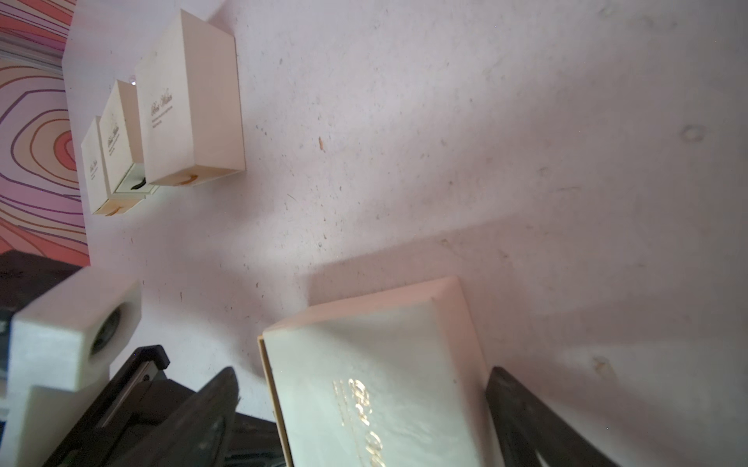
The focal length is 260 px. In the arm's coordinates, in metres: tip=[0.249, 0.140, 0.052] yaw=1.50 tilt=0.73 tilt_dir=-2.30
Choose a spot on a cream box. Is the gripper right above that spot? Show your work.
Cream box: at (107, 203)
Where the gripper would land: (374, 372)
Error right in the picture ≈ -0.386 m
Error up in the picture ≈ 0.072 m
Picture right, in the arm's axes = (cos(yaw), sin(yaw)) = (cos(1.50), sin(1.50)) = (0.071, 0.997)
Picture up, in the arm's axes = (-sin(yaw), cos(yaw)) = (-0.997, 0.071)
Move = error right · picture right + error up · picture up = -0.386 · (0.071, 0.997) + 0.072 · (-0.997, 0.071) = (-0.099, -0.380) m
Target = tip + move = (0.249, 0.140) + (-0.099, -0.380) = (0.150, -0.240) m
Length of the move = √((-0.099)² + (-0.380)²) = 0.393 m
Lined up (within 0.02 m)? 0.393 ≥ 0.02, so no
